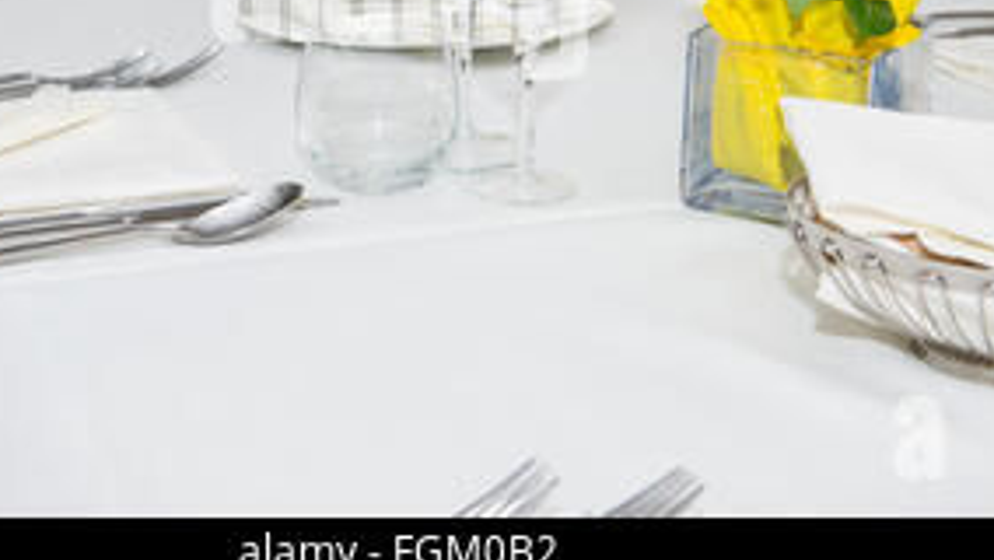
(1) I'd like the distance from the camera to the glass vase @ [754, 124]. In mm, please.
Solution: 1401
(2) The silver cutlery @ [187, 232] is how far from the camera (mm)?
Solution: 1382
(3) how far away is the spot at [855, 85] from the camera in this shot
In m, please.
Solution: 1.387
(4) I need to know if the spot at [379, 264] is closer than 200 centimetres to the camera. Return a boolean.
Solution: true
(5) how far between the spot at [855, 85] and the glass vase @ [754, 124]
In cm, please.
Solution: 5.7
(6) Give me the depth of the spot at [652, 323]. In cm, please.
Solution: 129.7
